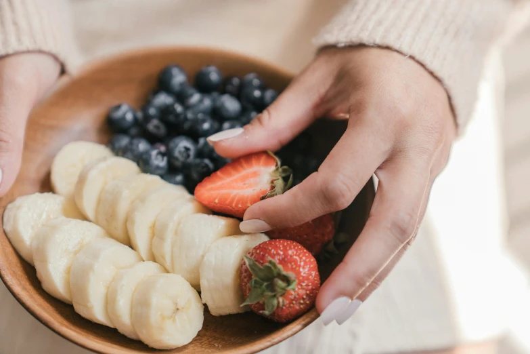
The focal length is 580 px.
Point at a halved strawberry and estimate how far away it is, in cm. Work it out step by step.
Location: (243, 184)
Edges: (197, 200), (288, 167)
Apparent span = √((288 - 197)² + (200 - 167)²) = 97 px
Actual span ≈ 4.0 cm
Distance = focal length · actual span / apparent span = 580 · 4.0 / 97 = 23.9 cm
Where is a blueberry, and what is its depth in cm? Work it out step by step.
Location: (181, 151)
Edges: (172, 166), (189, 138)
Apparent span = √((189 - 172)² + (166 - 138)²) = 33 px
Actual span ≈ 1.5 cm
Distance = focal length · actual span / apparent span = 580 · 1.5 / 33 = 26.4 cm
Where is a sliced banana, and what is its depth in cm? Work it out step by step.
Location: (97, 277)
Edges: (83, 317), (112, 239)
Apparent span = √((112 - 83)² + (317 - 239)²) = 83 px
Actual span ≈ 3.1 cm
Distance = focal length · actual span / apparent span = 580 · 3.1 / 83 = 21.7 cm
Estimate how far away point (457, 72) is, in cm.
25.5
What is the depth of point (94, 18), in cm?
35.7
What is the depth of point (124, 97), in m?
0.297
